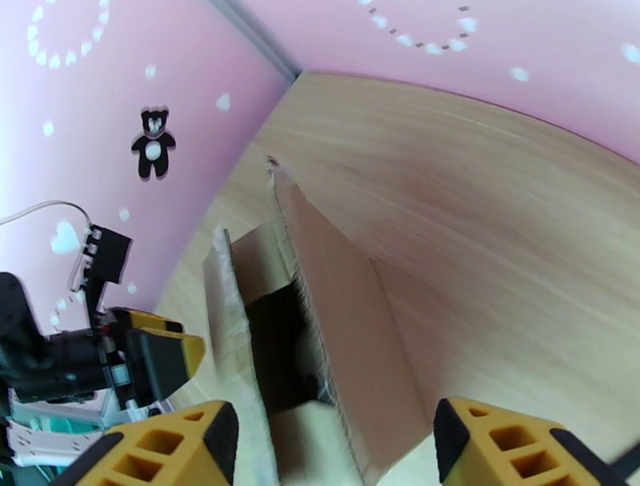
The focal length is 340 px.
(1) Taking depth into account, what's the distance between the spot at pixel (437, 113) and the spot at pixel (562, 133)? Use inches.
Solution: About 7.5 inches, straight-line.
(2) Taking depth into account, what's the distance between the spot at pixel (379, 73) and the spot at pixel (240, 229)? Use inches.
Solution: About 14.5 inches, straight-line.
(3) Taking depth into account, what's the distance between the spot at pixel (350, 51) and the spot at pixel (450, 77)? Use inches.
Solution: About 7.4 inches, straight-line.
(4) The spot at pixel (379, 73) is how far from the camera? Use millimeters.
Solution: 525 millimeters from the camera.
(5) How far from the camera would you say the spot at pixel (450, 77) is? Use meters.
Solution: About 0.424 meters from the camera.
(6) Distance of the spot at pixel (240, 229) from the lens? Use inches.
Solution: It's 22.4 inches away.
